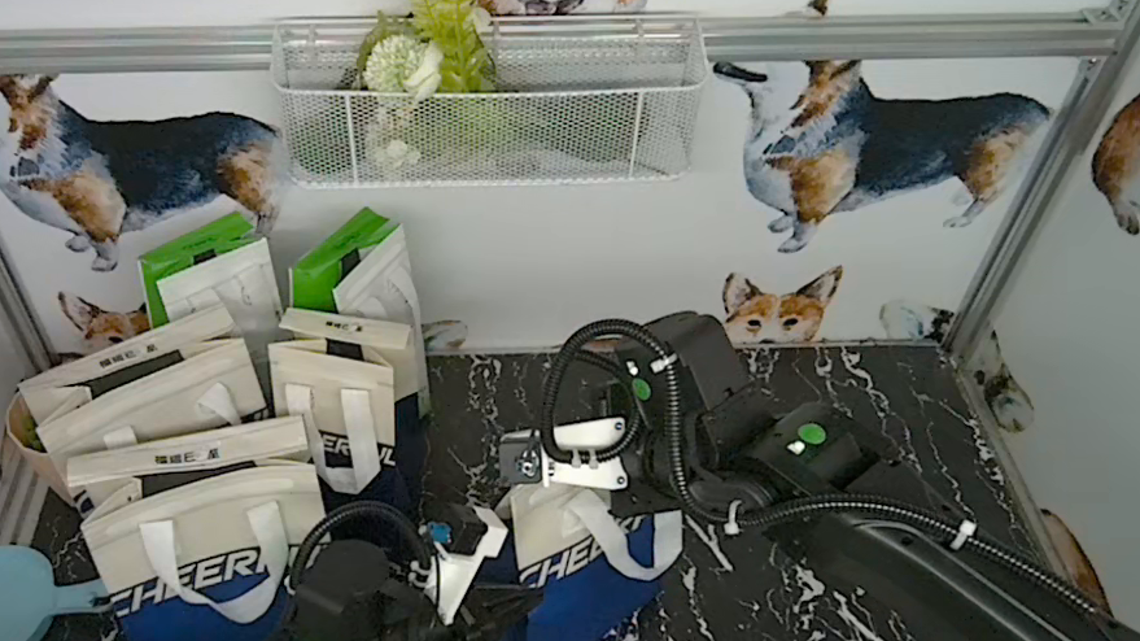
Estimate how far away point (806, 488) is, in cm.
53.2
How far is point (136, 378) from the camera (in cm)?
85.4
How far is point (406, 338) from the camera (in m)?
0.865
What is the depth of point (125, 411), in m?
0.856
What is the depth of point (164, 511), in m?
0.789
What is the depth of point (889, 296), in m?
1.229
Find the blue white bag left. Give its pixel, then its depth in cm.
(202, 376), 88.1 cm
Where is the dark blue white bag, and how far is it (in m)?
(331, 376), 0.867 m
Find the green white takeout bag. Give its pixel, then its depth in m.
(225, 270), 0.965 m
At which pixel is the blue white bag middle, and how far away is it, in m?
(195, 545), 0.824 m
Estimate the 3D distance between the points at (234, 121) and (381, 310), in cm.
26.8
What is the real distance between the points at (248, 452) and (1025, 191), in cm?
91.1
